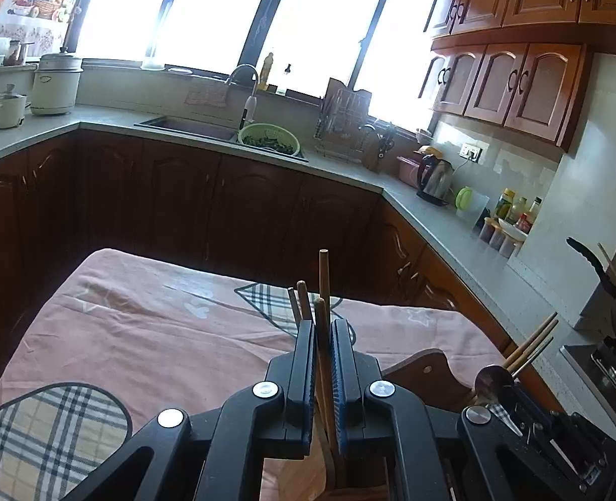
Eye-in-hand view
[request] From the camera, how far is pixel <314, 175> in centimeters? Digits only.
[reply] 129
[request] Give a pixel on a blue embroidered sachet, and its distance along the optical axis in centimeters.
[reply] not visible
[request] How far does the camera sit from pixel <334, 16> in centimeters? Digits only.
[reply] 156
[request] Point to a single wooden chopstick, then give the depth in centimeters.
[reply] <321, 309>, 13 cm
